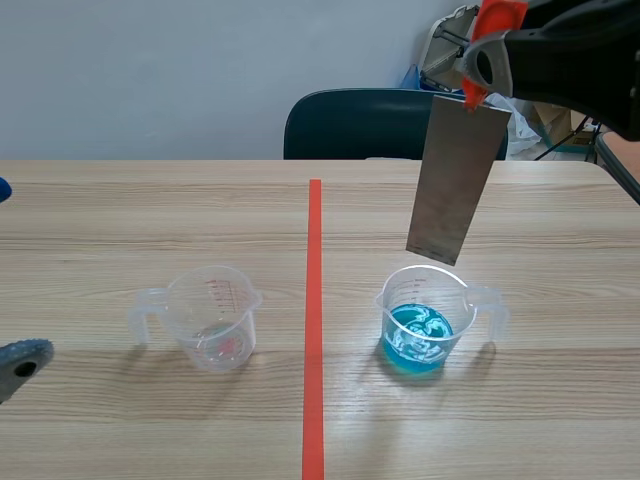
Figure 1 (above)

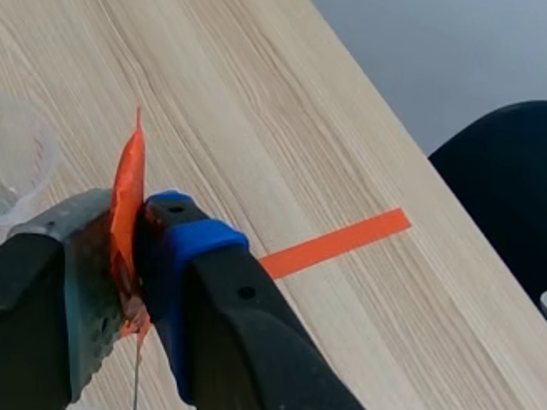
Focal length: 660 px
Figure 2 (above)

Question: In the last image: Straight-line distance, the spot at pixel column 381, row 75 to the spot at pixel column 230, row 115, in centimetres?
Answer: 65.4

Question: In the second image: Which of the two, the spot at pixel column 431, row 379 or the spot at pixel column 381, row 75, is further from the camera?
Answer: spot at pixel column 381, row 75

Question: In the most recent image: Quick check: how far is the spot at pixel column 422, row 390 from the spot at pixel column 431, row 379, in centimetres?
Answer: 1.3

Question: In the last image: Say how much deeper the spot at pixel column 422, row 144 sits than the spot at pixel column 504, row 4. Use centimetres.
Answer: 27.3

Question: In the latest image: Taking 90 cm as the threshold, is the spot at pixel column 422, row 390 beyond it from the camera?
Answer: no

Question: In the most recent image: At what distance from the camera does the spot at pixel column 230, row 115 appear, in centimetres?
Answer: 57.0

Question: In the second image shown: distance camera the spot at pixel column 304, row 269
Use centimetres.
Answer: 51.3

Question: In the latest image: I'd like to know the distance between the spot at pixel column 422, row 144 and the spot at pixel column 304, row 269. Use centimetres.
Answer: 84.4

